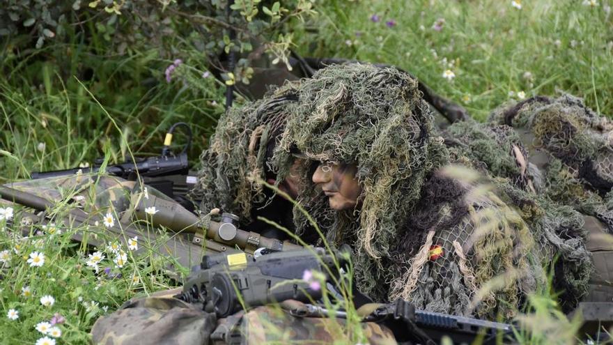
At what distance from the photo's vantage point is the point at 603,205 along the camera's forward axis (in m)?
7.46

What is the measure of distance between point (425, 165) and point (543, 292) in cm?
62

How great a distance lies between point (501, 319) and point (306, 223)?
55.6 inches

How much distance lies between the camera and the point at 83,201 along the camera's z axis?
6848mm

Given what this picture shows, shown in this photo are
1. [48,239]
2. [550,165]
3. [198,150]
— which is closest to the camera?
[48,239]

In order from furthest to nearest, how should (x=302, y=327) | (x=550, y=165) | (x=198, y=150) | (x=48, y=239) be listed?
(x=198, y=150)
(x=550, y=165)
(x=48, y=239)
(x=302, y=327)

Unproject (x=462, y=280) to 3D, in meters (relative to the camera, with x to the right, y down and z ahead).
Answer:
(0.53, 0.37, 5.91)

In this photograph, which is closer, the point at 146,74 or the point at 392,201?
the point at 392,201

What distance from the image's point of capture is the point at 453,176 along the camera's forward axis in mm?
6187

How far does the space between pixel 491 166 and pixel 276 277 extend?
260cm

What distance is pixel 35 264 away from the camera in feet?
18.3

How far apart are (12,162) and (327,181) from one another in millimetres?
2718

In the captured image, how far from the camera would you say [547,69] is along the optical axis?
10.4 m

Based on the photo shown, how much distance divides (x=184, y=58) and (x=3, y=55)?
949 mm

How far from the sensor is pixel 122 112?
945 centimetres

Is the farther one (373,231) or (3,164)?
(3,164)

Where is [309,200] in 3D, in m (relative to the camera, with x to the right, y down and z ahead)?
(0.01, 0.11, 6.61)

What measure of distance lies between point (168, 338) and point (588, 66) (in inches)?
227

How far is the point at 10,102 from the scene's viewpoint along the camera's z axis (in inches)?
367

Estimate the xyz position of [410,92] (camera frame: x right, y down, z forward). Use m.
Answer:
(0.36, -0.28, 6.08)

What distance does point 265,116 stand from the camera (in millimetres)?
7090

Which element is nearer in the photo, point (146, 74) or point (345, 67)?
point (345, 67)

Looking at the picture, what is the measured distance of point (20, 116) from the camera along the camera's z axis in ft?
29.9
